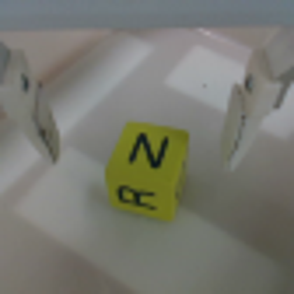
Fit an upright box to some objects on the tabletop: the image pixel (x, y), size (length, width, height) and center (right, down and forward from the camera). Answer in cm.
- yellow letter cube: [145, 173]; [3.7, 3.6, 3.6]; [0.2, 1.4, 19.4] cm

